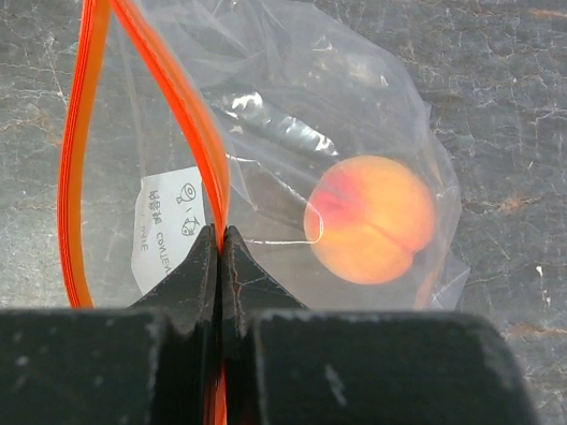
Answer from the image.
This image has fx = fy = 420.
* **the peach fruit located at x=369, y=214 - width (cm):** 9
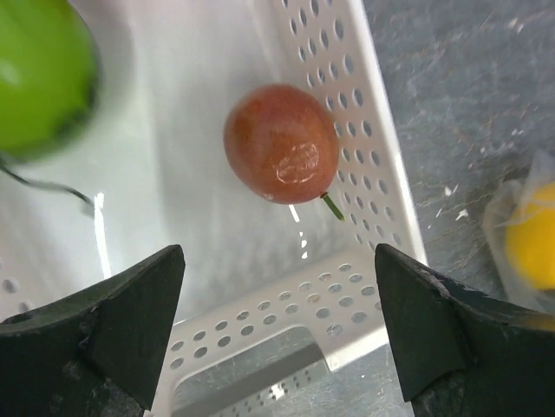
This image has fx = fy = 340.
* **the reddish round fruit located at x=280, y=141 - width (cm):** 6
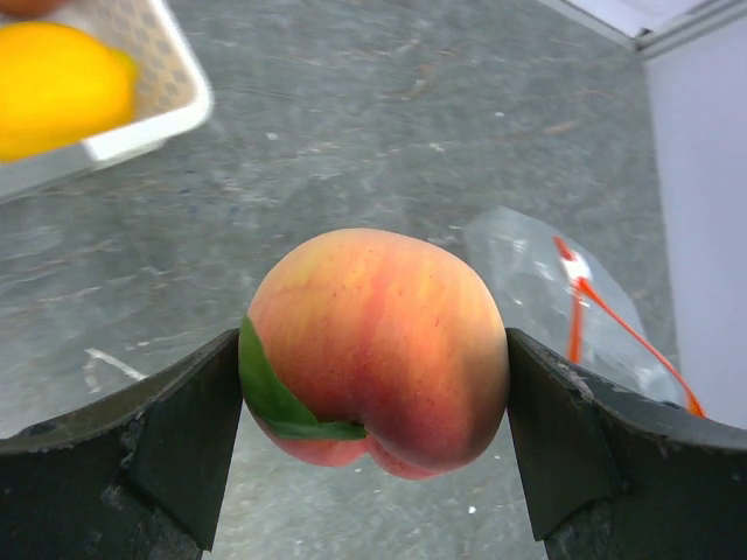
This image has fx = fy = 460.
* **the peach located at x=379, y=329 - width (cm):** 7
